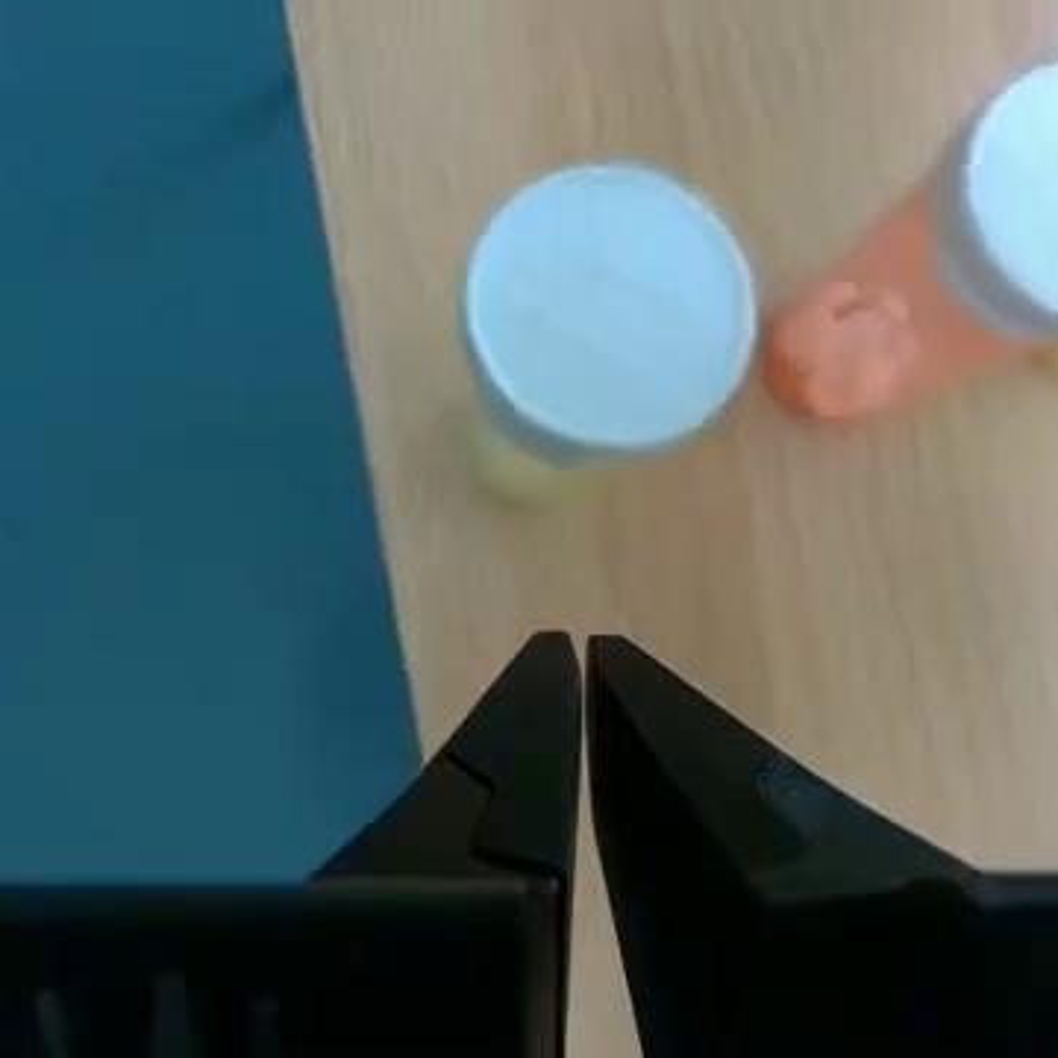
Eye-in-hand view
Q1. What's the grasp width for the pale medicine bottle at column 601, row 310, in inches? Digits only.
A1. 1.1

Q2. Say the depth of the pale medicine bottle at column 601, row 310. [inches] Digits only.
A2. 3.4

